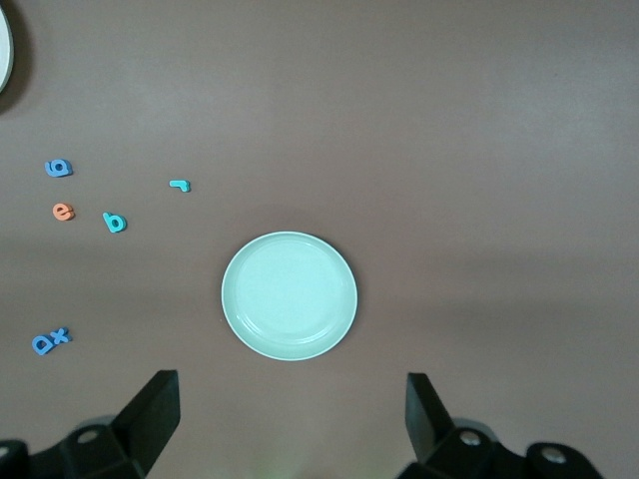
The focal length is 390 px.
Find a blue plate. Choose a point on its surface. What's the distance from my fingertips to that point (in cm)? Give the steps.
Where the fingertips would meet: pixel (296, 381), depth: about 16.4 cm
Blue plate: pixel (290, 289), depth: about 58.0 cm
Forward = object depth - fingertip depth = 58.0 - 16.4 = 41.6 cm
Right of the fingertips: about -3.7 cm
Down from the fingertips: about 1.3 cm
Distance = sqrt(forward^2 + right^2 + down^2) = sqrt(41.6^2 + (-3.7)^2 + 1.3^2) = 41.8 cm
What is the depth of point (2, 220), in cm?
58.5
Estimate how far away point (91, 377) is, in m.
0.63
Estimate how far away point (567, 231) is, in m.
0.55
